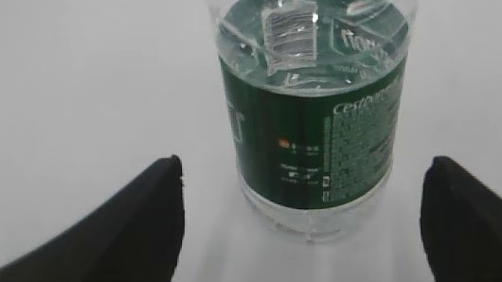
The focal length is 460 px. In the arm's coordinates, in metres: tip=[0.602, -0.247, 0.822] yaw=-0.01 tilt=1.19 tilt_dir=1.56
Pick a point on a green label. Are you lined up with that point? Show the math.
Green label: at (313, 152)
Where the gripper would land if it went straight down: (297, 274)
Offset right in the picture ≈ 0.004 m
Offset up in the picture ≈ 0.013 m
Picture right, in the arm's axes = (cos(yaw), sin(yaw)) = (cos(-0.01), sin(-0.01)) = (1.000, -0.010)
Picture up, in the arm's axes = (-sin(yaw), cos(yaw)) = (0.010, 1.000)
Move = offset right × picture right + offset up × picture up = 0.004 × (1.000, -0.010) + 0.013 × (0.010, 1.000) = (0.004, 0.013) m
Goal = tip + move = (0.602, -0.247) + (0.004, 0.013) = (0.606, -0.234) m
Distance to move = √(0.004² + 0.013²) = 0.014 m
Lined up (within 0.02 m)? 0.014 < 0.02, so yes
